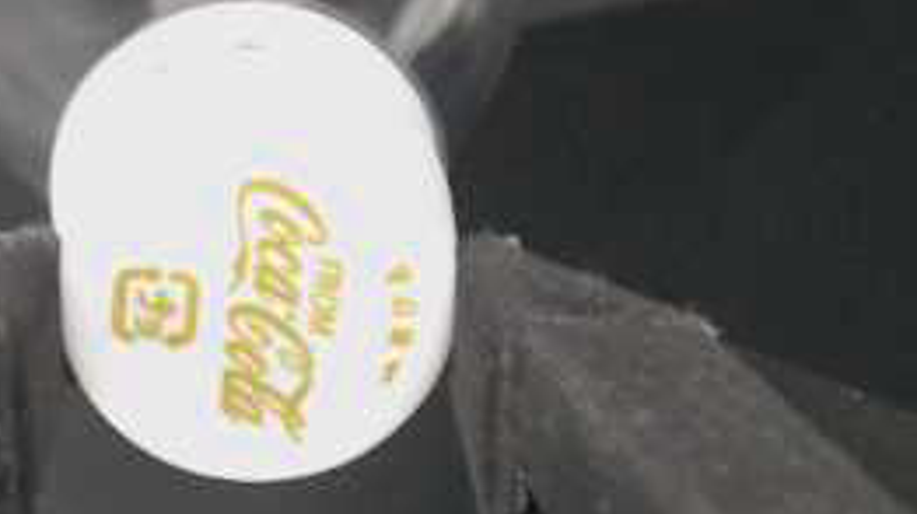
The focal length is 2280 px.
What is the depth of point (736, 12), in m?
0.369
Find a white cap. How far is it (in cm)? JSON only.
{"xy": [246, 176], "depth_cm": 15.7}
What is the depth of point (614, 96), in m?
0.374
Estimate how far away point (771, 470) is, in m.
0.103
